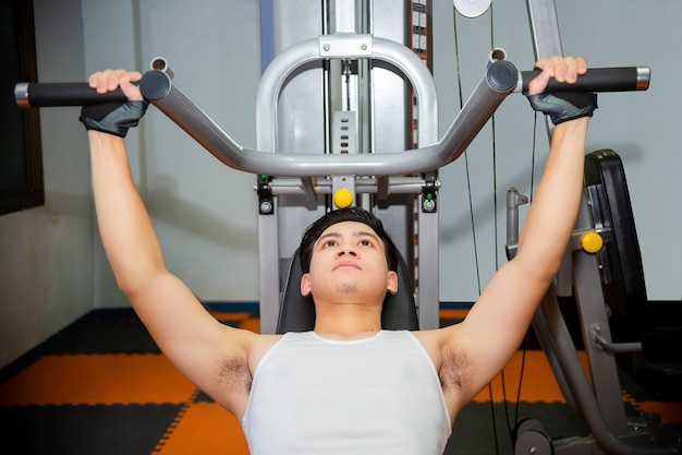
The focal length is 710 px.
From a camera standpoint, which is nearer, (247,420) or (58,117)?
(247,420)

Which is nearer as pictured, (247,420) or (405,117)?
(247,420)

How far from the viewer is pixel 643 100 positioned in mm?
3369

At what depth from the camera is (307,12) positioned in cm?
215

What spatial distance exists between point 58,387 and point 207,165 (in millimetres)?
1681

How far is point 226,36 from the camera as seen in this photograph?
4.39 meters

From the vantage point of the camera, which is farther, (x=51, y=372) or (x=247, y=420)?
(x=51, y=372)

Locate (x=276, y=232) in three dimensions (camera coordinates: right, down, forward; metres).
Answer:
(-0.18, 0.01, 1.96)

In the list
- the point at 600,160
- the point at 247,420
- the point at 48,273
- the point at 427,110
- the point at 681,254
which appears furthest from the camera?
the point at 48,273

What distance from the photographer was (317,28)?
2150 millimetres

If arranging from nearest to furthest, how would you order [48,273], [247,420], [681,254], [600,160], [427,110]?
[247,420] < [427,110] < [600,160] < [681,254] < [48,273]

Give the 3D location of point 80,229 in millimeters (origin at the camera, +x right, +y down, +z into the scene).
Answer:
(-1596, 13, 4352)

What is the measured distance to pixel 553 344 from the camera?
87.7 inches

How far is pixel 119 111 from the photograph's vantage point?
1393 mm

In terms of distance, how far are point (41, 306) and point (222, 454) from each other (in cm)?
174

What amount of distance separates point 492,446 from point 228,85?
2748 mm

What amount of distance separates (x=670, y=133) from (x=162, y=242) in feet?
9.80

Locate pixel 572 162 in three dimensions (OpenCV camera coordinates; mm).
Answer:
(469, -133, 1442)

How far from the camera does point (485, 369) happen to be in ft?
5.10

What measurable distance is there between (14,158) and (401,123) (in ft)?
7.90

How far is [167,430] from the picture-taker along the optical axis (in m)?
2.88

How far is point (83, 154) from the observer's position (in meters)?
4.42

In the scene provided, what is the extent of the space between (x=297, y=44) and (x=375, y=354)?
872 mm
